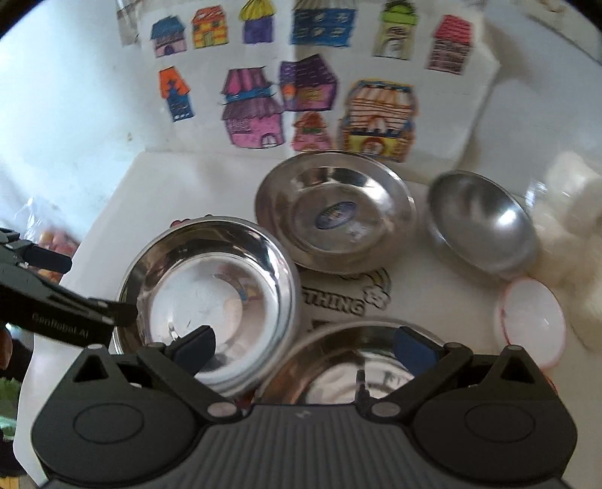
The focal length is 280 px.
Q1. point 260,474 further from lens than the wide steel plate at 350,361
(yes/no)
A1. no

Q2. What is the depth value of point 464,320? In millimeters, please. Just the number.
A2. 240

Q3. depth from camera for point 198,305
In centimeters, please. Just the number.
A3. 23.3

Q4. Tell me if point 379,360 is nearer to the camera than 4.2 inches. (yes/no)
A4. no

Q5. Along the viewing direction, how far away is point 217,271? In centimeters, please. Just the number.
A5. 24.4

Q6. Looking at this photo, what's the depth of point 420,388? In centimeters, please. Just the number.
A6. 6.0

